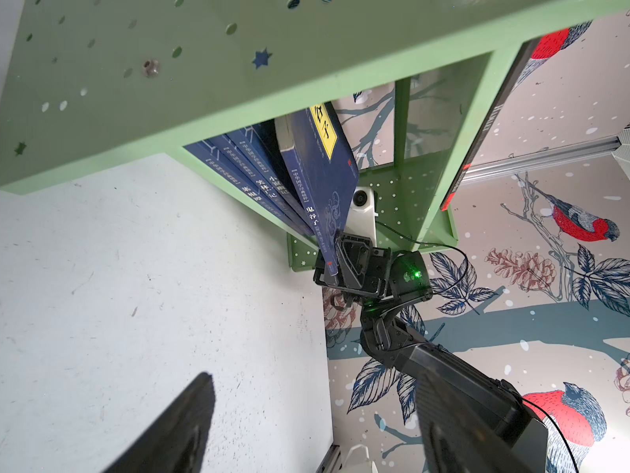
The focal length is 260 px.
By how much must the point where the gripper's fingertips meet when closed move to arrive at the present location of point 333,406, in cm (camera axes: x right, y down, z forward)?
(5.8, 43.8, 73.0)

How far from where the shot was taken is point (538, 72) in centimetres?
58.8

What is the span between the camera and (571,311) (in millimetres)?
710

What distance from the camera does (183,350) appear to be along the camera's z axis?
0.274 metres

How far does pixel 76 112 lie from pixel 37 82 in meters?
0.049

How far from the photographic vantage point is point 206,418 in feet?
0.296

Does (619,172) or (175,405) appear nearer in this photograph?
(175,405)

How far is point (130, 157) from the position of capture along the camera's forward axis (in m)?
0.131

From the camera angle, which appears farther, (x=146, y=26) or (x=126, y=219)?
(x=126, y=219)

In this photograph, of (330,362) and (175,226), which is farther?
(330,362)

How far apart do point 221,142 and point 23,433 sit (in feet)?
0.627

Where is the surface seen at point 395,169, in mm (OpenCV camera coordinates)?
(178, -140, 588)

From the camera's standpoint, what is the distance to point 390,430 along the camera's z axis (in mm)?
763

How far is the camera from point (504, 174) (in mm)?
873

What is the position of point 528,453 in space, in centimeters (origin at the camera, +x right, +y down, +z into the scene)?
(27.8, 26.4, 35.2)

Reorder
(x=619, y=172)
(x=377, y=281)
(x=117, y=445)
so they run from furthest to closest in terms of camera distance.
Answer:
1. (x=619, y=172)
2. (x=377, y=281)
3. (x=117, y=445)

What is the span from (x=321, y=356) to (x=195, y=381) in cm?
73.0

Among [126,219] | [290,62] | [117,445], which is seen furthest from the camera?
[126,219]

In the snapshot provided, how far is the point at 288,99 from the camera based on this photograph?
0.346 feet

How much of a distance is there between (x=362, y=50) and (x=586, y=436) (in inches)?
38.37

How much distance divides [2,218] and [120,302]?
9.0 cm

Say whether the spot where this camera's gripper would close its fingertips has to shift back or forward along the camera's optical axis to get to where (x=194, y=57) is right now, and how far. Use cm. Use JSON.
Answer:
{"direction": "forward", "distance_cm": 2.5}

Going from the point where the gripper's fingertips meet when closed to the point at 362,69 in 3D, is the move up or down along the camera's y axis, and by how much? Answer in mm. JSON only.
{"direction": "up", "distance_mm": 106}

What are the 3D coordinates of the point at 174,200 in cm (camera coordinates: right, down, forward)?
(-15.5, -3.7, 29.2)

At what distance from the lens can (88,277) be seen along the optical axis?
0.198 metres

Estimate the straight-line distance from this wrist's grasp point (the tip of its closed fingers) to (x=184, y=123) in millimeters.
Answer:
111

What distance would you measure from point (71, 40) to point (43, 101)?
0.125 feet
